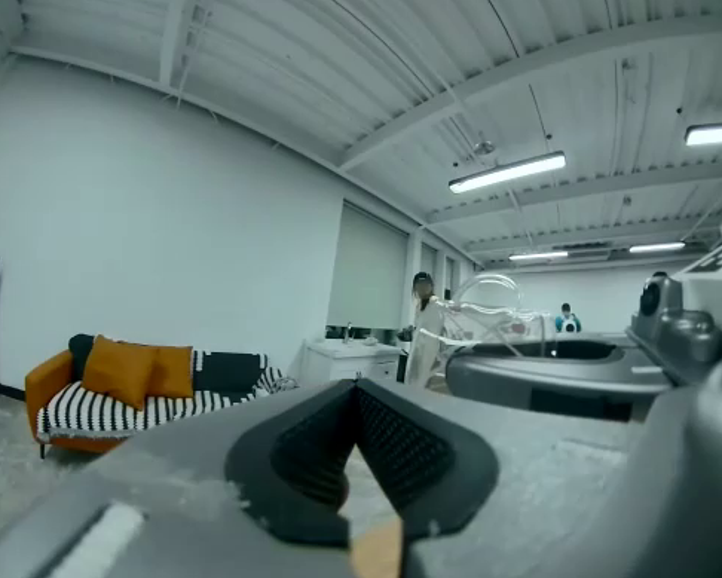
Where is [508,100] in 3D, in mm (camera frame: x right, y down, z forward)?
(1018, -1218, 1047)

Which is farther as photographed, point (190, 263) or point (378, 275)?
point (378, 275)

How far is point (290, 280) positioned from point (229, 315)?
2.092ft

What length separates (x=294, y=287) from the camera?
208.9cm

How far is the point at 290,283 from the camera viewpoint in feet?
6.759

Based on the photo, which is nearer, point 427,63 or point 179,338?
point 427,63

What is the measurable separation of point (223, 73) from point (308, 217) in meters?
1.475

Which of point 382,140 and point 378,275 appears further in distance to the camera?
point 378,275

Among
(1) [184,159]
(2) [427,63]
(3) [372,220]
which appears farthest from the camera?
(3) [372,220]

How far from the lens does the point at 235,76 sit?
106.3 cm

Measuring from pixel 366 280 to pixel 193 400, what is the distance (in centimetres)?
208.8

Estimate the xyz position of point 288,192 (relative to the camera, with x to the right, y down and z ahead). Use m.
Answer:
(-0.706, -0.945, 2.007)

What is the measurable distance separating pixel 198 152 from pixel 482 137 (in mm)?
2385

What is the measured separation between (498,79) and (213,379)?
2819 mm

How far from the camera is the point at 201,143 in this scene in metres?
1.438

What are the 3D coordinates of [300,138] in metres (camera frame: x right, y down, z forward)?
(-0.516, -1.303, 1.654)

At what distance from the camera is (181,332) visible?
1.482 m

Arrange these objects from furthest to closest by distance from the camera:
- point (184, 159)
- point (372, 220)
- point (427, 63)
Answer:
point (372, 220) > point (184, 159) > point (427, 63)

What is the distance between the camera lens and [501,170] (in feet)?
4.684

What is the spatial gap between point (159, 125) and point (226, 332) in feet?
6.251

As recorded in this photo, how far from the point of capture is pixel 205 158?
148.6cm

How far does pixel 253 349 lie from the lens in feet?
6.070

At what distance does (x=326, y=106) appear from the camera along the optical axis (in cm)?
138.5
